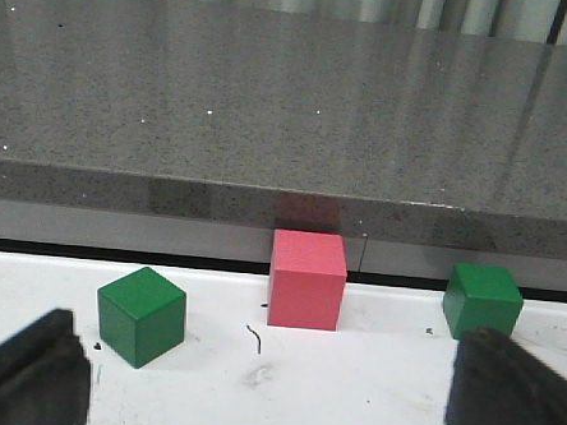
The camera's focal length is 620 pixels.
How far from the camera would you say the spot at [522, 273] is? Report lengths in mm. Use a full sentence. In this image, the depth of the spot at [522, 273] is roughly 594 mm.
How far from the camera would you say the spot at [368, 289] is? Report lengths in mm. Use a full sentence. In this image, the depth of the spot at [368, 289] is roughly 590 mm.
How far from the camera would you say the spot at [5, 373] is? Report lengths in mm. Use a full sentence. In this image, the depth of the spot at [5, 373] is roughly 82 mm.
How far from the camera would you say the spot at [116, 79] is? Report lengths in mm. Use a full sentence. In this image, the depth of the spot at [116, 79] is roughly 715 mm.
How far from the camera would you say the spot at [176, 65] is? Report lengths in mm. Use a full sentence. In this image, the depth of the spot at [176, 65] is roughly 776 mm.
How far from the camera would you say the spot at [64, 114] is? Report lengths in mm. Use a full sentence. In this image, the depth of the spot at [64, 114] is roughly 620 mm.
